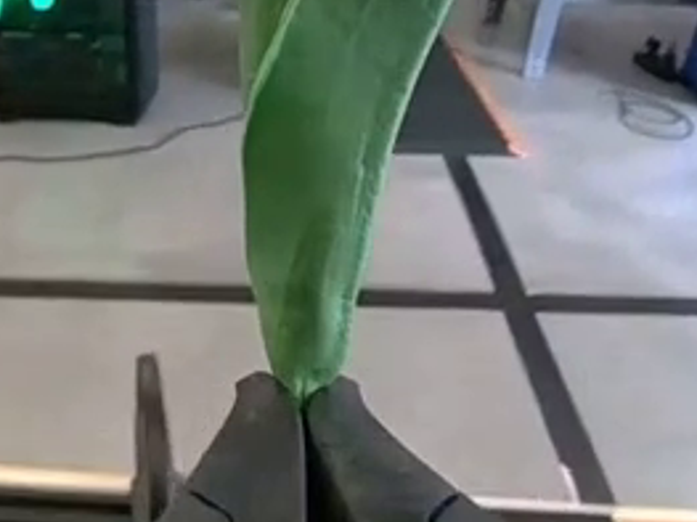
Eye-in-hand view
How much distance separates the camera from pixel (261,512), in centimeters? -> Maybe 7.0 cm.
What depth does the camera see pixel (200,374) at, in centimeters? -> Roughly 172.5 cm from the viewpoint.
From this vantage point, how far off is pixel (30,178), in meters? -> Close to 2.332 m.
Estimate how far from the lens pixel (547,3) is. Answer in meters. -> Looks like 3.120 m.
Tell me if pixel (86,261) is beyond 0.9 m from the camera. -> Yes.
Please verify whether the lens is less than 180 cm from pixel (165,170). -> No.
